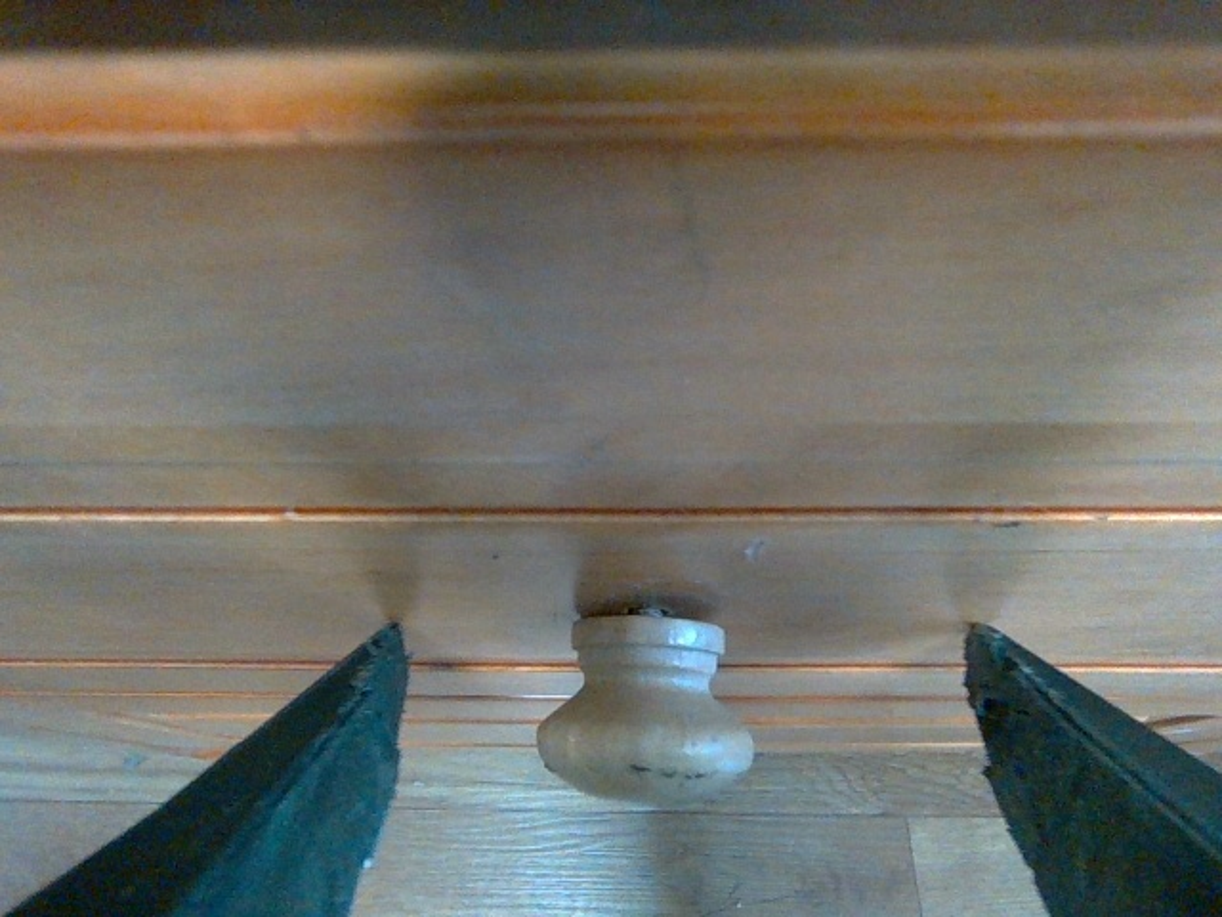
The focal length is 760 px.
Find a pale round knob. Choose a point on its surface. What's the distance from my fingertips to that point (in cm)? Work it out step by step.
Where the fingertips would meet: pixel (672, 638), depth: about 10.0 cm
Pale round knob: pixel (648, 705), depth: about 8.8 cm
Ahead = object depth - fingertip depth = 8.8 - 10.0 = -1.2 cm
Right of the fingertips: about -0.4 cm
Down from the fingertips: about 0.5 cm
Straight-line distance = sqrt(ahead^2 + right^2 + down^2) = sqrt((-1.2)^2 + (-0.4)^2 + 0.5^2) = 1.4 cm
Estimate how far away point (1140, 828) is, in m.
0.07
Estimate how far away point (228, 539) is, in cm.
7.5
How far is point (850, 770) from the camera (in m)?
0.39
